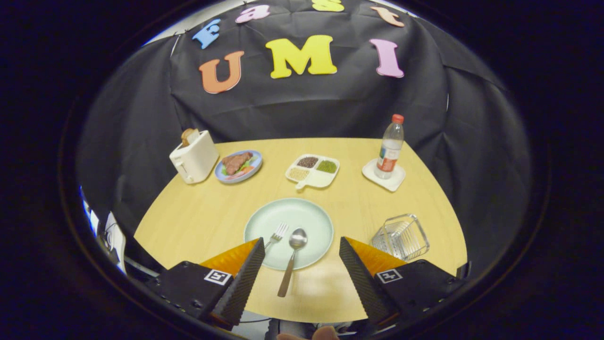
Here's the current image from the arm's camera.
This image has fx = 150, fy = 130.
Between the plate located at x=314, y=219 and point x=220, y=138, the distance is 0.870 m.
Ranking the plate located at x=314, y=219 and point x=221, y=207 by depth, the farther comes out as point x=221, y=207.
From the viewpoint of this photo, point x=220, y=138 is 0.862 m away.
Of the two, point x=406, y=138 and point x=315, y=212, the farther is point x=406, y=138.
The distance from the camera to point x=210, y=131 comes out to 0.821 m.
